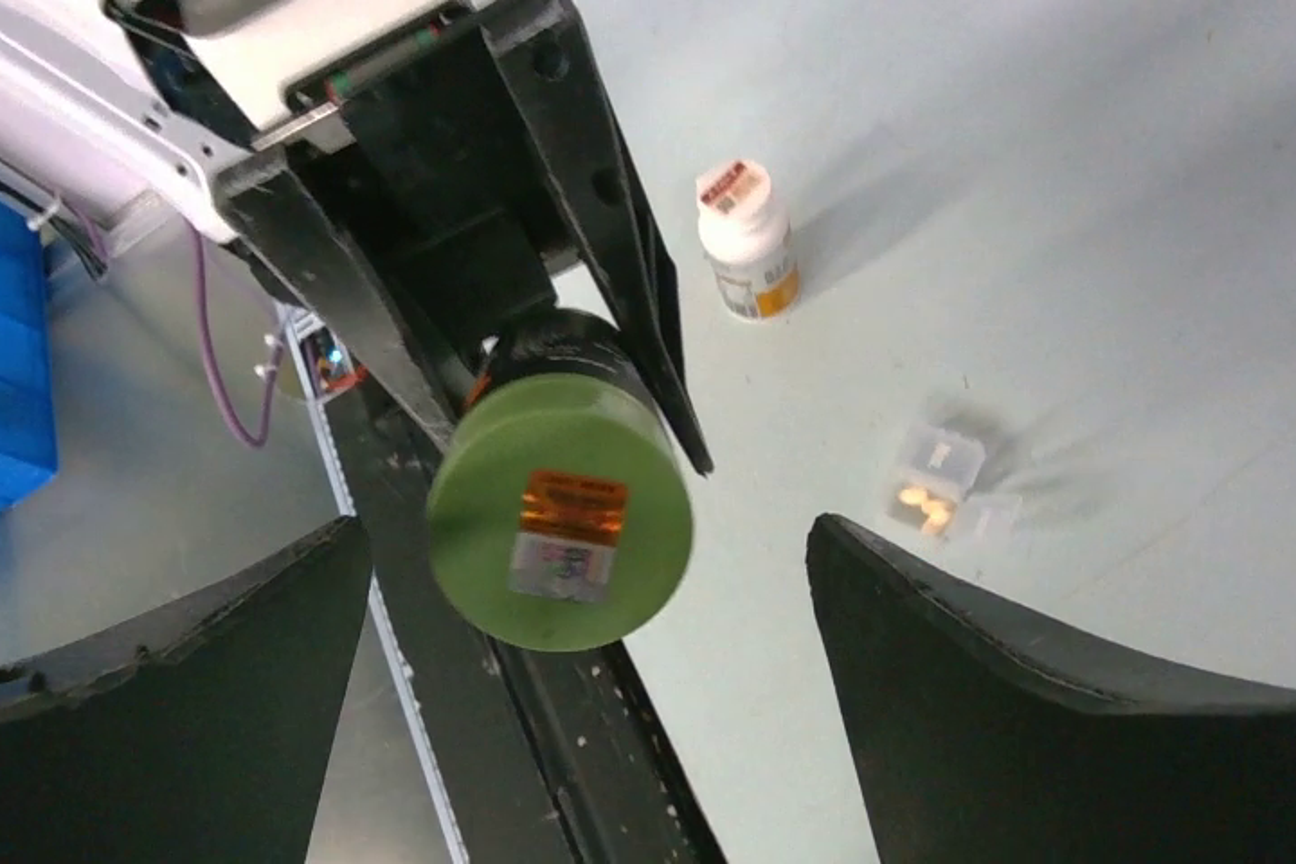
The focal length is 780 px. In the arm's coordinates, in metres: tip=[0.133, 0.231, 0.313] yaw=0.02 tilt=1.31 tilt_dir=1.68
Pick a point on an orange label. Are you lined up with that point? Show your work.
Orange label: pixel (571, 504)
Going straight down, the gripper lands at: (588, 524)
Offset right in the image: about 0.001 m
Offset up in the image: about 0.000 m
Image right, in the arm's axes = (cos(yaw), sin(yaw)) = (cos(0.02), sin(0.02)) = (1.000, 0.020)
Image up, in the arm's axes = (-sin(yaw), cos(yaw)) = (-0.020, 1.000)
Move = offset right * image right + offset up * image up = 0.001 * (1.000, 0.020) + 0.000 * (-0.020, 1.000) = (0.001, 0.000) m
Goal = tip + move = (0.133, 0.231) + (0.001, 0.000) = (0.134, 0.231) m
Length of the move = sqrt(0.001^2 + 0.000^2) = 0.001 m
Lined up (within 0.02 m)? 0.001 < 0.02, so yes
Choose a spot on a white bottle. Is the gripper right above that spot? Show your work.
White bottle: pixel (746, 224)
Going straight down, the gripper lands at: (588, 524)
Offset right in the image: about 0.016 m
Offset up in the image: about 0.218 m
Image right, in the arm's axes = (cos(yaw), sin(yaw)) = (cos(0.02), sin(0.02)) = (1.000, 0.020)
Image up, in the arm's axes = (-sin(yaw), cos(yaw)) = (-0.020, 1.000)
Move = offset right * image right + offset up * image up = 0.016 * (1.000, 0.020) + 0.218 * (-0.020, 1.000) = (0.012, 0.218) m
Goal = tip + move = (0.133, 0.231) + (0.012, 0.218) = (0.145, 0.449) m
Length of the move = sqrt(0.012^2 + 0.218^2) = 0.218 m
Lined up (within 0.02 m)? 0.218 >= 0.02, so no
